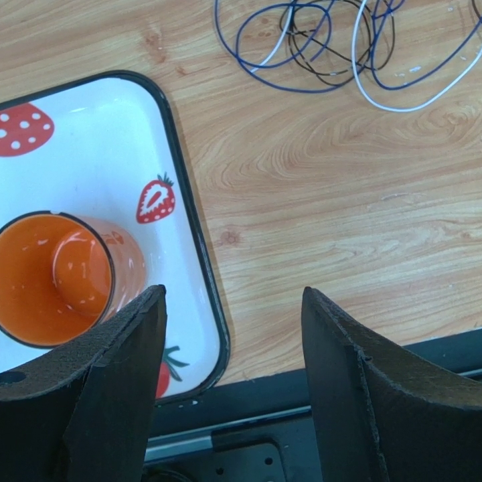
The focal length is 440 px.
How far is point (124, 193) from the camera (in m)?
0.355
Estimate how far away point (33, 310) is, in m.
0.311
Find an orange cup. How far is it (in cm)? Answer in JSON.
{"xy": [64, 266], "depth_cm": 35.2}
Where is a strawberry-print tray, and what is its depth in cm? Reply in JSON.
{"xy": [70, 149], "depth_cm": 35.8}
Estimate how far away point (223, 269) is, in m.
0.354
